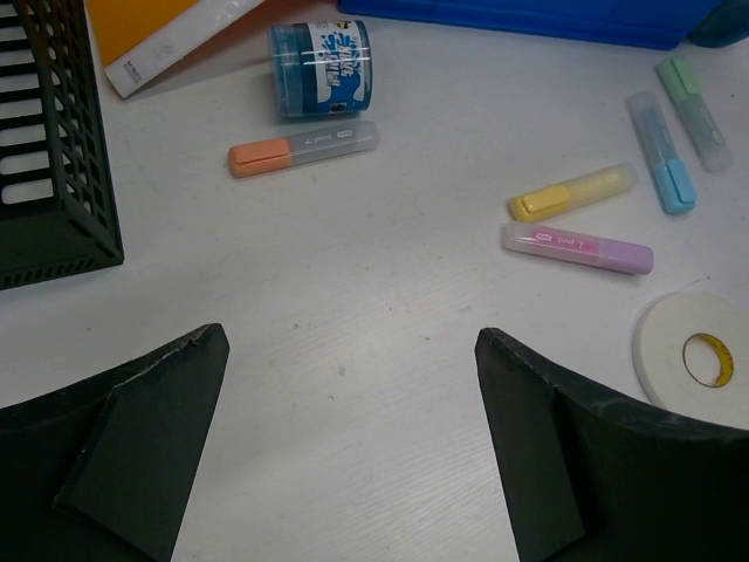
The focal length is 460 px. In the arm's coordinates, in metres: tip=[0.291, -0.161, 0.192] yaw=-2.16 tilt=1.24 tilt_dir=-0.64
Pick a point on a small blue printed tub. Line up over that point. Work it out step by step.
Small blue printed tub: at (318, 69)
Going straight down, the gripper lands at: (322, 397)
Offset right in the image ≈ -0.015 m
Offset up in the image ≈ 0.219 m
Image right, in the arm's axes = (cos(yaw), sin(yaw)) = (cos(-2.16), sin(-2.16)) = (-0.556, -0.831)
Image up, in the arm's axes = (-sin(yaw), cos(yaw)) = (0.831, -0.556)
Move = offset right × image right + offset up × image up = -0.015 × (-0.556, -0.831) + 0.219 × (0.831, -0.556) = (0.190, -0.109) m
Goal = tip + move = (0.291, -0.161) + (0.190, -0.109) = (0.481, -0.270) m
Length of the move = √(0.190² + (-0.109)²) = 0.219 m
Lined up to begin with (within 0.02 m)? 0.219 ≥ 0.02, so no
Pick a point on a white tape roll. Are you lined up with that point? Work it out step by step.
White tape roll: at (693, 349)
Going straight down, the gripper lands at: (322, 397)
Offset right in the image ≈ 0.286 m
Offset up in the image ≈ 0.041 m
Image right, in the arm's axes = (cos(yaw), sin(yaw)) = (cos(-2.16), sin(-2.16)) = (-0.556, -0.831)
Image up, in the arm's axes = (-sin(yaw), cos(yaw)) = (0.831, -0.556)
Move = offset right × image right + offset up × image up = 0.286 × (-0.556, -0.831) + 0.041 × (0.831, -0.556) = (-0.125, -0.260) m
Goal = tip + move = (0.291, -0.161) + (-0.125, -0.260) = (0.166, -0.421) m
Length of the move = √((-0.125)² + (-0.260)²) = 0.288 m
Lined up (within 0.02 m)? 0.288 ≥ 0.02, so no
